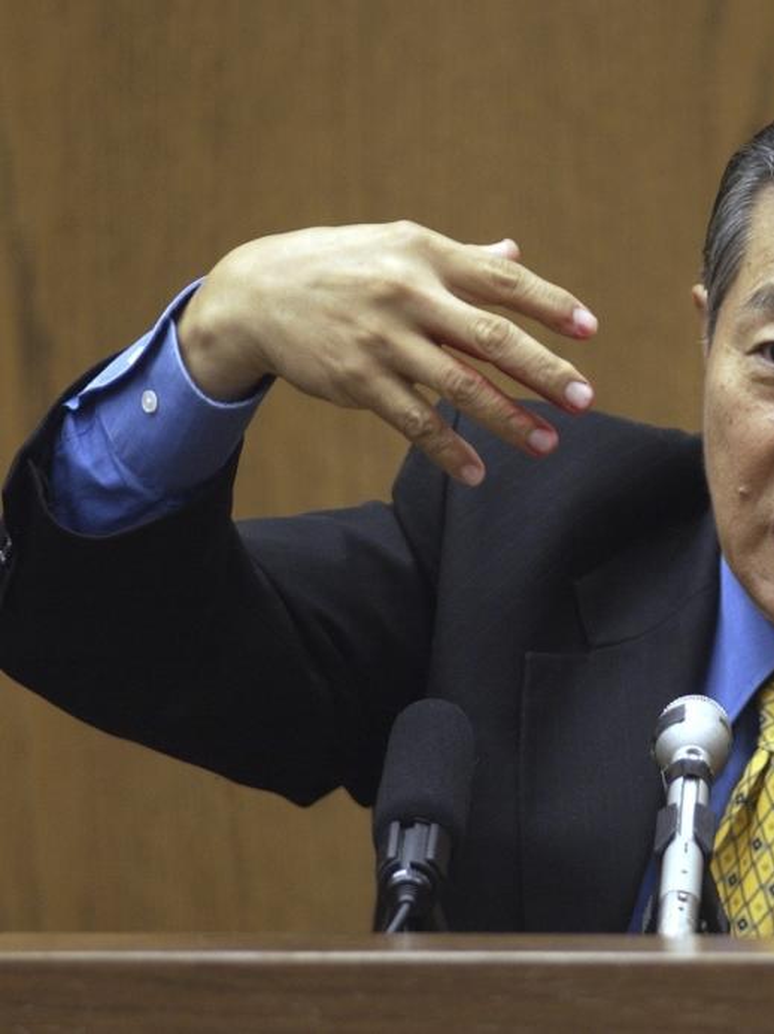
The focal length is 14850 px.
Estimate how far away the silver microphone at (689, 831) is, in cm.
614.5
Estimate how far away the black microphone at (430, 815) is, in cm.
613.4
